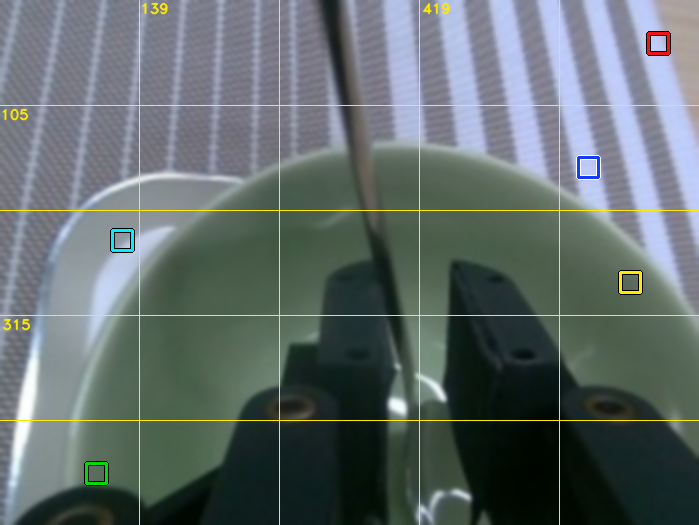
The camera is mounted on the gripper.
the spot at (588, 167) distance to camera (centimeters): 22.3
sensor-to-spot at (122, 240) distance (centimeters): 17.0
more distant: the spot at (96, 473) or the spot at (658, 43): spot at (658, 43)
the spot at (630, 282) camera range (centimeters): 12.7
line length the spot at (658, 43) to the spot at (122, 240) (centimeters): 23.3
